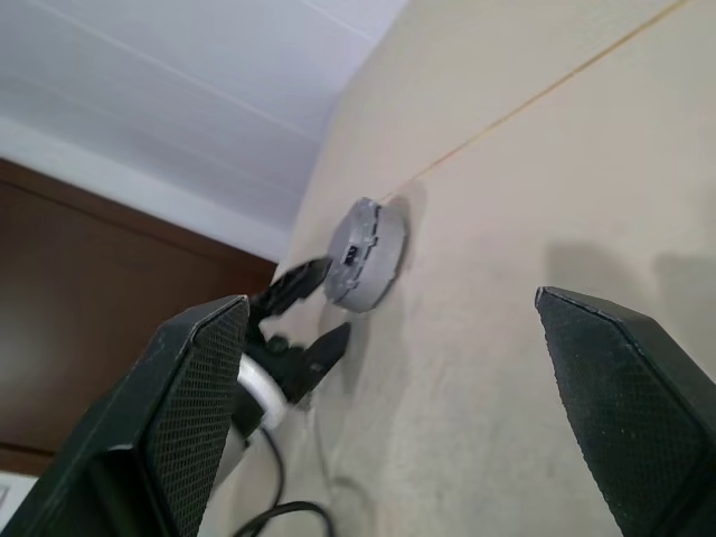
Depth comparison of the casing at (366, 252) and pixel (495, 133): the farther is the casing at (366, 252).
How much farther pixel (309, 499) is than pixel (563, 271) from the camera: 128 mm.
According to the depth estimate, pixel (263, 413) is 296 mm from the camera.
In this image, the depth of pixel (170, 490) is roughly 62 mm.
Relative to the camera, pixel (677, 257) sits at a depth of 136 mm.
